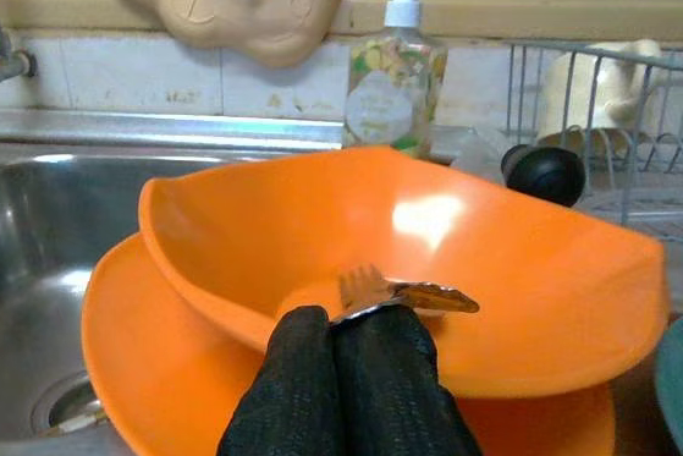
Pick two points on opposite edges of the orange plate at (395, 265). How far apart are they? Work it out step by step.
Actual size: about 18.0 cm
Edges: (140, 208), (664, 326)
Apparent size = sqrt((664 - 140)^2 + (326 - 208)^2) = 537 px
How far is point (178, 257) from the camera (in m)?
0.17
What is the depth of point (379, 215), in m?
0.27
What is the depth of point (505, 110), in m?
0.51
